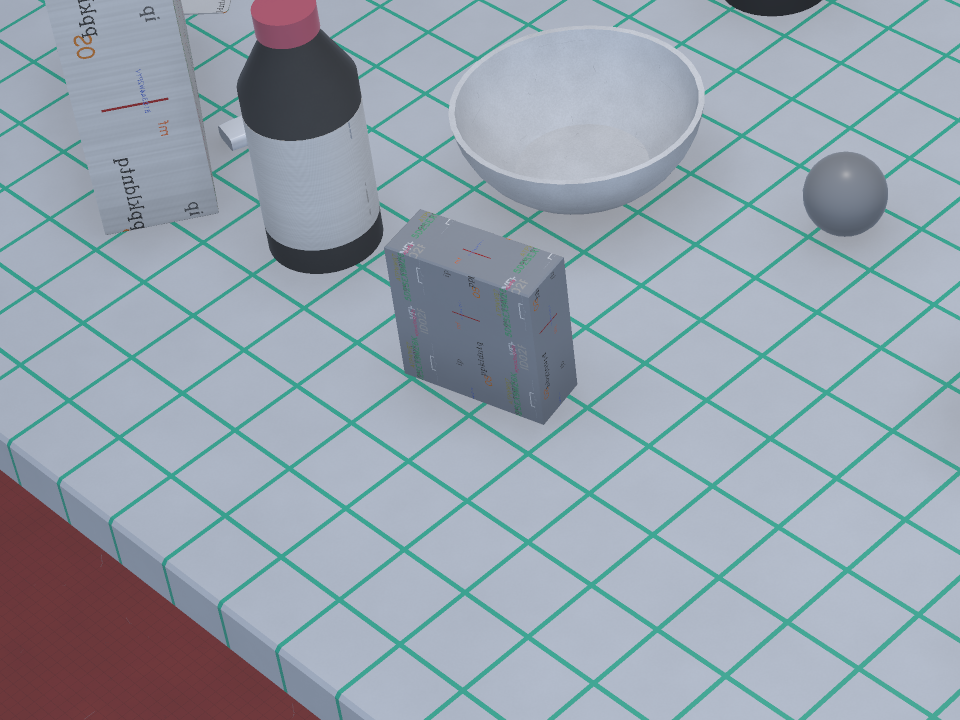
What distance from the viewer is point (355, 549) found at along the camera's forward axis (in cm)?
115.0

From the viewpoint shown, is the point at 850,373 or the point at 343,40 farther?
the point at 343,40

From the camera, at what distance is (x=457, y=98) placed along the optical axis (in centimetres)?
130.2

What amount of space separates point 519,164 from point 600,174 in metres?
0.041

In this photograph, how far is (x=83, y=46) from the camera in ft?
4.086

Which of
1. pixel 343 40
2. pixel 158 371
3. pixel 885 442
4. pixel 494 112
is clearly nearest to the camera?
pixel 885 442

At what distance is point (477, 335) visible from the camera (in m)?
1.177

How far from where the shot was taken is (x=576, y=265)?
1.270 meters

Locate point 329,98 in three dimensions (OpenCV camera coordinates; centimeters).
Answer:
(-6.9, -11.9, 122.2)

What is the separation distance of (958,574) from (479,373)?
23.2 centimetres

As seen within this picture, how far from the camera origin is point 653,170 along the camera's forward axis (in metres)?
1.254

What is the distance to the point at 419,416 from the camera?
1206mm

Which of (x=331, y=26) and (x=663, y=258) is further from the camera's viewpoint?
(x=331, y=26)

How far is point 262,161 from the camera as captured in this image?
124.7 cm

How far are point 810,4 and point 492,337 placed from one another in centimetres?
33.1

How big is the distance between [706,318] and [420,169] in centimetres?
18.4

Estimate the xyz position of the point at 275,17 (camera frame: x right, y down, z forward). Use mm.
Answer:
(-92, -154, 1206)
